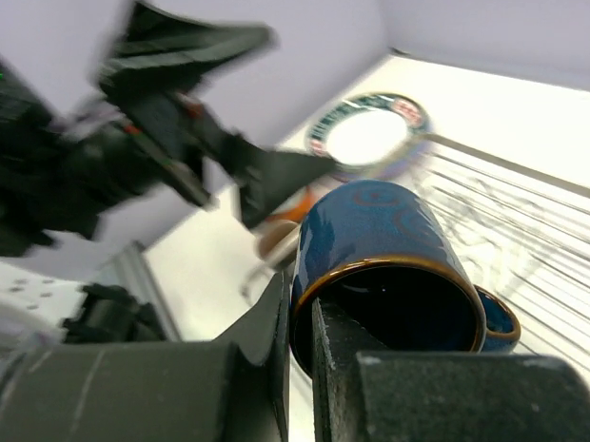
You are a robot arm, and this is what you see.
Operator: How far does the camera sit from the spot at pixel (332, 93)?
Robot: 0.877m
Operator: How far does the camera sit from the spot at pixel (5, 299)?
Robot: 0.418m
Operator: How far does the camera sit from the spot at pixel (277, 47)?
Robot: 0.758m
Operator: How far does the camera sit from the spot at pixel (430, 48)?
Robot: 0.797m
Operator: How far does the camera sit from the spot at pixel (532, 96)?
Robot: 0.593m
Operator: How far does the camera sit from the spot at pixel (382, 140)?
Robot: 0.629m
